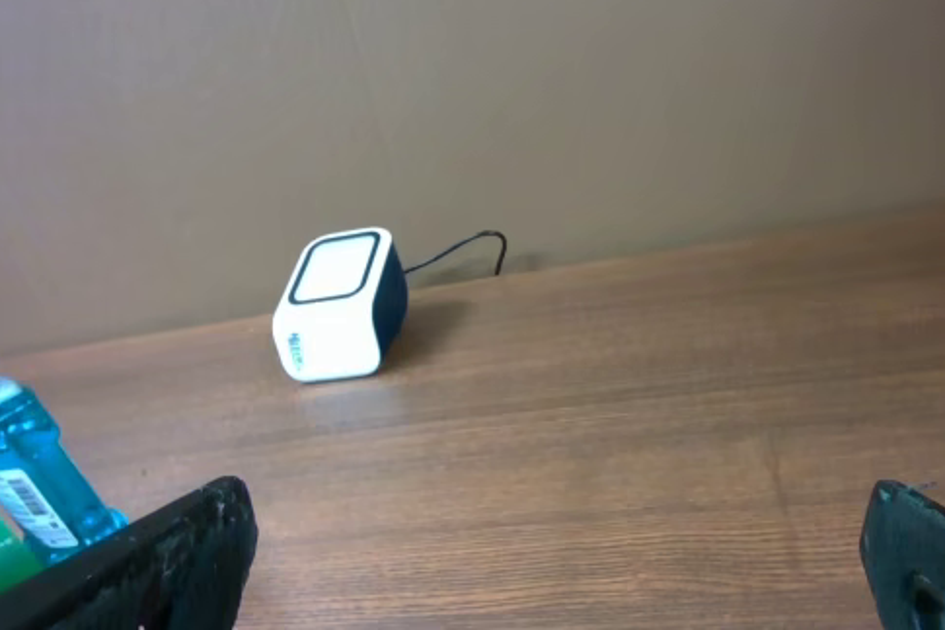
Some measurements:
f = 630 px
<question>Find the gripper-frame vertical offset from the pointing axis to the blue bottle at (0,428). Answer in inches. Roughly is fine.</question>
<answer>down by 5 inches</answer>
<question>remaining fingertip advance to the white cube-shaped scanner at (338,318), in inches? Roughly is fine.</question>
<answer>15 inches</answer>
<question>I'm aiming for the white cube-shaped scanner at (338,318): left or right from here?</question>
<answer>left</answer>
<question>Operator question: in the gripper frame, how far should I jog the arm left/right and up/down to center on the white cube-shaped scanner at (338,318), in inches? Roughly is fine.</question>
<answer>left by 7 inches, then down by 7 inches</answer>
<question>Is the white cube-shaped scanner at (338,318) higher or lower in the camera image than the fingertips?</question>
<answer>higher</answer>
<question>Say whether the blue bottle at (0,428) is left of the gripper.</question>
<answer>yes</answer>
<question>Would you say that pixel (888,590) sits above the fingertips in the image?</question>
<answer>no</answer>
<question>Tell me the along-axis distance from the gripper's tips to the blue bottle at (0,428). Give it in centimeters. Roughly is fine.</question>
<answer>17 centimeters</answer>
